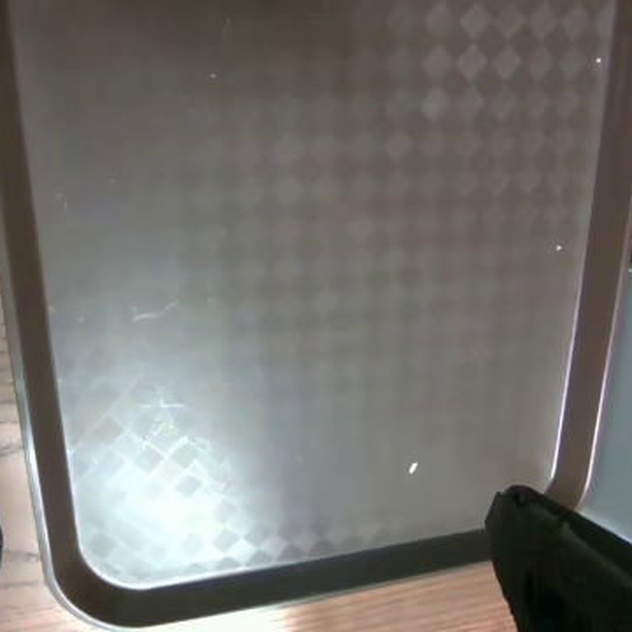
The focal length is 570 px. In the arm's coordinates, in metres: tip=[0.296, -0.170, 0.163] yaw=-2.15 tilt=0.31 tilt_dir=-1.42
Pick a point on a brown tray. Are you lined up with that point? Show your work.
Brown tray: at (308, 181)
Spot straight below the gripper: (148, 300)
Offset right in the image ≈ 0.071 m
Offset up in the image ≈ 0.052 m
Image right, in the arm's axes = (cos(yaw), sin(yaw)) = (cos(-2.15), sin(-2.15)) = (-0.547, -0.837)
Image up, in the arm's axes = (-sin(yaw), cos(yaw)) = (0.837, -0.547)
Move = offset right × image right + offset up × image up = 0.071 × (-0.547, -0.837) + 0.052 × (0.837, -0.547) = (0.005, -0.088) m
Goal = tip + move = (0.296, -0.170) + (0.005, -0.088) = (0.301, -0.258) m
Length of the move = √(0.005² + (-0.088)²) = 0.088 m
Lined up (within 0.02 m)? 0.088 ≥ 0.02, so no
